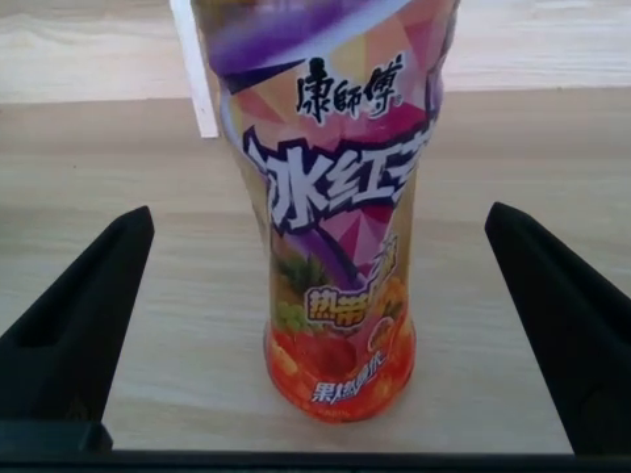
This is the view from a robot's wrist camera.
<question>The bottle @ (325, 225) is how far from the camera?</question>
<answer>~109 mm</answer>
<question>Out of the spot at (220, 393) and the spot at (292, 258), which one is the farther away?</question>
<answer>the spot at (220, 393)</answer>
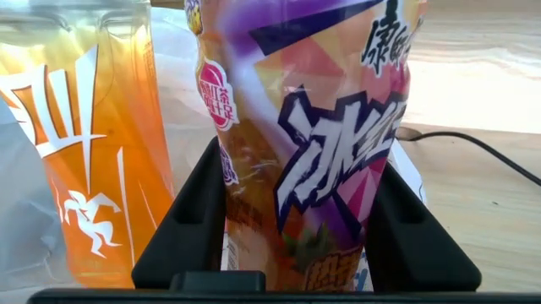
<question>The spot at (112, 181) is how far from the camera?</question>
<answer>~114 mm</answer>
<question>Out of the spot at (83, 89) and the tea bottle @ (313, 152), which one is the farther away?</question>
<answer>the spot at (83, 89)</answer>
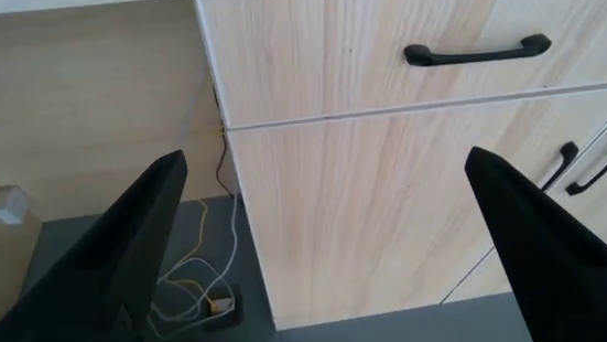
<question>The drawers @ (425, 98) is how far from the camera?</question>
<answer>~392 mm</answer>
<question>Out of the spot at (439, 200) and the spot at (84, 218), which one is the farther away?</question>
<answer>the spot at (84, 218)</answer>
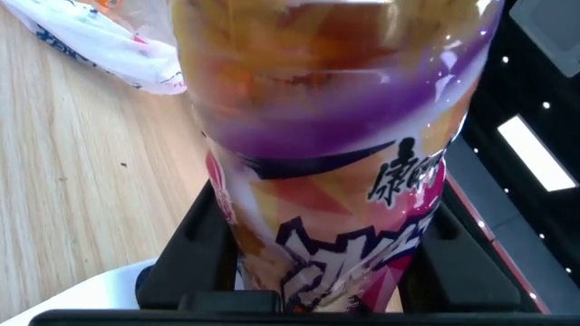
<question>The spot at (349, 196) is how far from the camera?</question>
<answer>~62 mm</answer>
<question>Out of the spot at (134, 115) and the spot at (61, 259), which one is the farther away?</question>
<answer>the spot at (134, 115)</answer>
